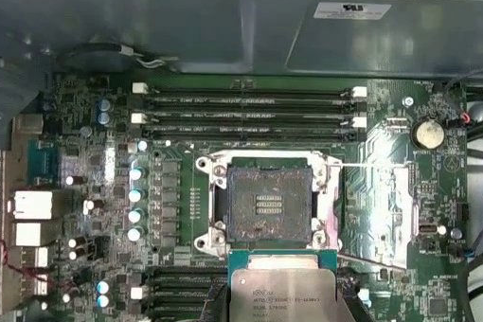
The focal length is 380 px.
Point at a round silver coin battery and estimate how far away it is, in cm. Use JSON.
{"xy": [427, 134], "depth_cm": 26.5}
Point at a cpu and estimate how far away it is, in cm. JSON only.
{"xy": [282, 317], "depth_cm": 15.2}
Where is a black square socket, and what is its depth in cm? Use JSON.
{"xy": [268, 204], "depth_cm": 26.3}
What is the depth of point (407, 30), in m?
0.18
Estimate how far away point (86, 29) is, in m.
0.19
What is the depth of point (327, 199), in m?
0.26
